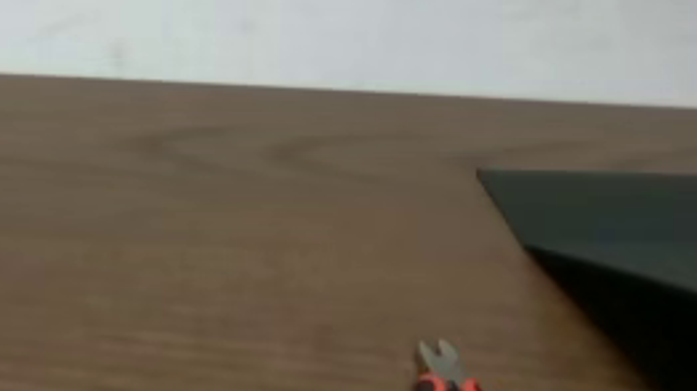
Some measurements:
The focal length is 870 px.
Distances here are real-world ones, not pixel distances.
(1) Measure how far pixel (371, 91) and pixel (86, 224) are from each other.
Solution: 25.5 centimetres or so.
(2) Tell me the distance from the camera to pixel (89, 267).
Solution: Depth: 40.4 centimetres.
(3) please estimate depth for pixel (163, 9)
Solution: Somewhere near 57.2 centimetres.
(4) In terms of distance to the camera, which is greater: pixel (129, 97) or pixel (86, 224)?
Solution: Farther: pixel (129, 97)
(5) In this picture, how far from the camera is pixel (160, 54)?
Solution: That's 58.8 centimetres.
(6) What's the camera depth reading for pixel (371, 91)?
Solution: Around 62.3 centimetres.
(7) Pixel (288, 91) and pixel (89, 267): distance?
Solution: 24.6 centimetres or so.
